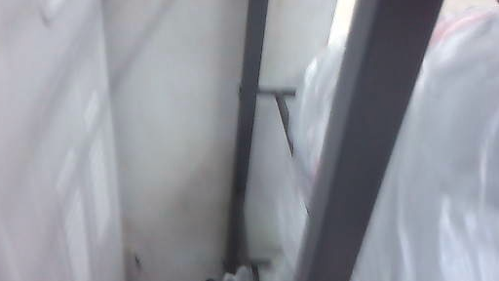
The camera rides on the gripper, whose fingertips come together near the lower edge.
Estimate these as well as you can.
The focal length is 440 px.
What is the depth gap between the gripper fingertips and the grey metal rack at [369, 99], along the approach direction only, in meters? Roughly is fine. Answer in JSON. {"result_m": 0.06}
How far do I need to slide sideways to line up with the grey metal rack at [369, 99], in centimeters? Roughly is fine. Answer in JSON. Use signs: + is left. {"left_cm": -4}
